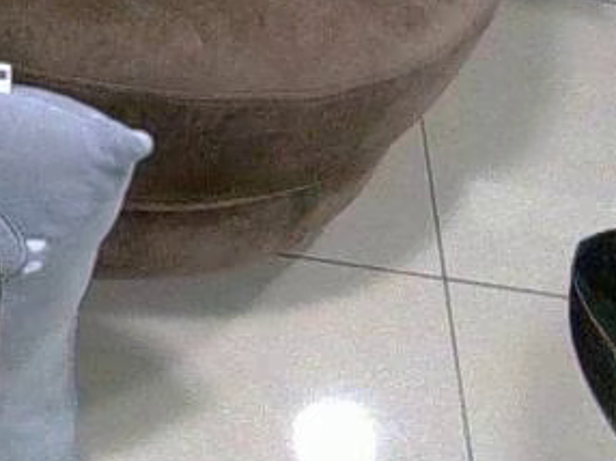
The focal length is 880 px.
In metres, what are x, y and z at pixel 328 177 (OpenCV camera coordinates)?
(0.016, -0.048, 0.793)

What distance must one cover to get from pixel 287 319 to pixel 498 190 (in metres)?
0.364

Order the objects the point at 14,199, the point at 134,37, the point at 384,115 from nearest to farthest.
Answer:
the point at 14,199 < the point at 134,37 < the point at 384,115

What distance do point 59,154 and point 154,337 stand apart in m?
0.442

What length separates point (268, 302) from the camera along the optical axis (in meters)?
0.962

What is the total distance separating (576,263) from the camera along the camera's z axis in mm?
103

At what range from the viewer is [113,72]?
57.8cm

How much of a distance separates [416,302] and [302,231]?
194 mm

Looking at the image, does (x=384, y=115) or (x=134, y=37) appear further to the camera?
(x=384, y=115)

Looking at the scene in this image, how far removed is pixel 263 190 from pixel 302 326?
0.257m

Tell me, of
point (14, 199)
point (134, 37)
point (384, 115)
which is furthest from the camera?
point (384, 115)

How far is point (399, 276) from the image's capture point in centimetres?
103.7

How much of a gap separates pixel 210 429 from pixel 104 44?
0.438 metres

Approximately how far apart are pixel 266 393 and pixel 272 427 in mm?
36

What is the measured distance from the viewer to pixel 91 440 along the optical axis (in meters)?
0.821

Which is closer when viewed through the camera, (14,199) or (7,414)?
(14,199)

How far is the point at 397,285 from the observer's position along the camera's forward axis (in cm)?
102.8

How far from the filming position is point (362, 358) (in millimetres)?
964

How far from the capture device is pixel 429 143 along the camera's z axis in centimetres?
116.8

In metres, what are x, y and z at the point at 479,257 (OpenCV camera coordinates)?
(0.203, 0.032, 1.089)

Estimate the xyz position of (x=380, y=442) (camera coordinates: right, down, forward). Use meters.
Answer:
(0.070, 0.216, 0.919)

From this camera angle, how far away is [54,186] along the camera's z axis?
19.24 inches
